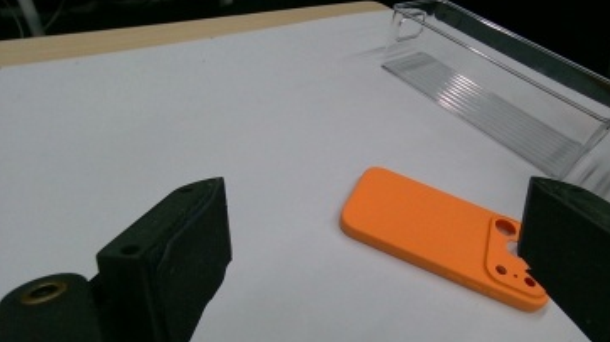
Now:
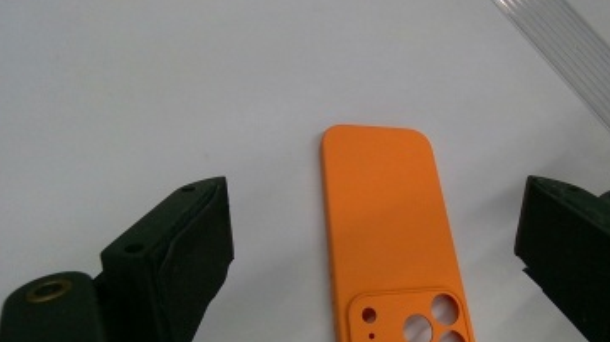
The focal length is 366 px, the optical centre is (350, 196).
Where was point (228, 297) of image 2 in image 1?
hidden
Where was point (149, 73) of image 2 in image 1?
[121, 156]
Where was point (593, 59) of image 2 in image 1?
[497, 111]
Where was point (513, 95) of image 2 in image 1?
[432, 142]
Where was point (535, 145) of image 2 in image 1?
[457, 175]
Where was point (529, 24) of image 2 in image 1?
[438, 94]
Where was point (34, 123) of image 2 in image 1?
[20, 199]
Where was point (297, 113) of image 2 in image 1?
[246, 172]
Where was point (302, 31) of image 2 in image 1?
[248, 117]
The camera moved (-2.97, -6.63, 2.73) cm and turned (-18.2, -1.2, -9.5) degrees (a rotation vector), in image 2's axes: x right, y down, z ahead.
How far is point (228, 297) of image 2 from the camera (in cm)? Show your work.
Same point in image 1: hidden, so can't triangulate
Estimated depth ~ 18.4 cm
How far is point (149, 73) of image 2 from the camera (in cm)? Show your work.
Same point in image 1: (121, 156)
Lens distortion: small
With the camera's turn undone = (121, 156) rotated by (18.2, 1.2, 9.5) degrees = (128, -11)
Shift in y = -11 - 73 = -84 px
Pixels from centre = -11 - 196 = -207 px
Depth = (focal length * move down - pixels from centre * move ahead) / shift = (366 * (-6.63) - (-207) * 2.73) / (-84) = (-2426.58 - (-565.11)) / (-84) = -1861.47 / (-84) = 22.2 cm
